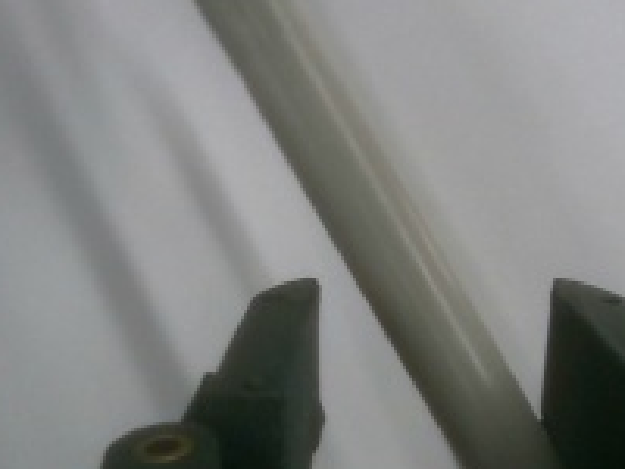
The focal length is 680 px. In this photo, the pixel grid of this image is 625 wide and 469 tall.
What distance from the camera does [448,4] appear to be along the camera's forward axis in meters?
0.227

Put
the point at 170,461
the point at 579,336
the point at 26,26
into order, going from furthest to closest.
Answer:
the point at 26,26
the point at 579,336
the point at 170,461

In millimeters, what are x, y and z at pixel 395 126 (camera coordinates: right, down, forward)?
(25, -32, 206)

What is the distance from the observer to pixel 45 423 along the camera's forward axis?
0.161 metres

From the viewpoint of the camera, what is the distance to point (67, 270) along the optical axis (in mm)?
176

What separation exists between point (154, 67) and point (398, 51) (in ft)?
0.243

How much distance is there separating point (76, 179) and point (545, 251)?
133 millimetres

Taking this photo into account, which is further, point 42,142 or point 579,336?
point 42,142

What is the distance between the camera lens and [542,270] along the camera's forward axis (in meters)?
0.195

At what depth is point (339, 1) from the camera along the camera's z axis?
0.221 metres

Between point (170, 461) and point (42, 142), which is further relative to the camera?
point (42, 142)

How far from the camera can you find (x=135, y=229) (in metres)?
0.182

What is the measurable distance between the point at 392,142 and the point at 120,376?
0.329 feet

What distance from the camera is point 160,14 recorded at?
0.685 ft

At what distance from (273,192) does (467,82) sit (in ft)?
0.243

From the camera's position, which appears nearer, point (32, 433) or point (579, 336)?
point (579, 336)

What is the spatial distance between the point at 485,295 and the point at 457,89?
68 millimetres

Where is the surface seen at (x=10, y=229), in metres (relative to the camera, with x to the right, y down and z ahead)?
(-0.075, -0.001, 0.178)

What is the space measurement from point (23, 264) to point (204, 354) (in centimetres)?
5.0

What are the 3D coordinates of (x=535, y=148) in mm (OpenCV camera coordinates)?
(70, -27, 210)

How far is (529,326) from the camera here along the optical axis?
187mm

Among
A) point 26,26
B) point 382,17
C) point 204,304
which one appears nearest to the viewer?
point 204,304

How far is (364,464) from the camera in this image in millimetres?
167
